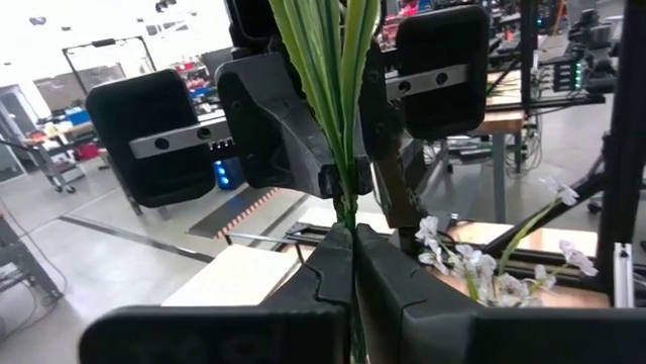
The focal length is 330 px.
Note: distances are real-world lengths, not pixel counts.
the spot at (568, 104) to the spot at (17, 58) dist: 6.30 m.
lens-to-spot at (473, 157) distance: 2.54 m.
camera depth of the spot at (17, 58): 4.48 m.
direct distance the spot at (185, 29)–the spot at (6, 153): 3.37 m.
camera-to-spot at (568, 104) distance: 1.41 m.
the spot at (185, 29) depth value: 5.05 m.
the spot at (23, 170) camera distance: 5.15 m.
